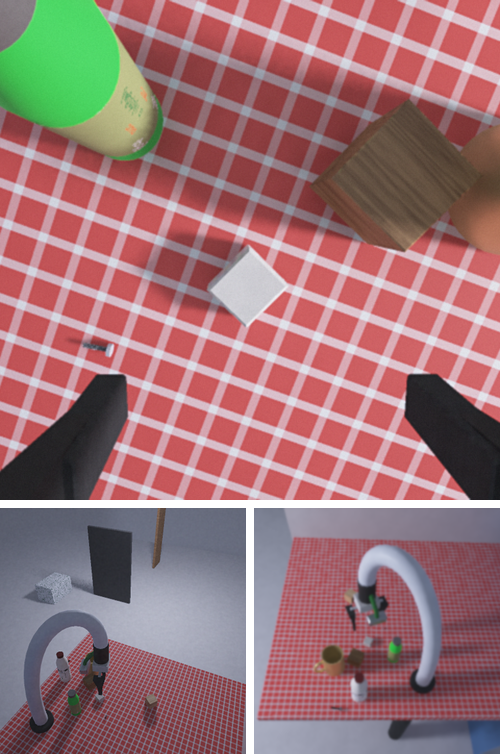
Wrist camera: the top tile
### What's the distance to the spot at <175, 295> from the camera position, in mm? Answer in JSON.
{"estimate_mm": 207}

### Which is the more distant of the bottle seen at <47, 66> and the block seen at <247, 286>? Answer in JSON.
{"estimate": "block"}

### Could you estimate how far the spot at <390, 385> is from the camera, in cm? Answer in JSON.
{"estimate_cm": 21.8}

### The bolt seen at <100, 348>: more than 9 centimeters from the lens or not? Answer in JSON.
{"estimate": true}

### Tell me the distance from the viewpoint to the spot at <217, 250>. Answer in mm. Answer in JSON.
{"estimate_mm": 205}

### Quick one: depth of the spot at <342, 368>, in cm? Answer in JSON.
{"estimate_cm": 21.6}

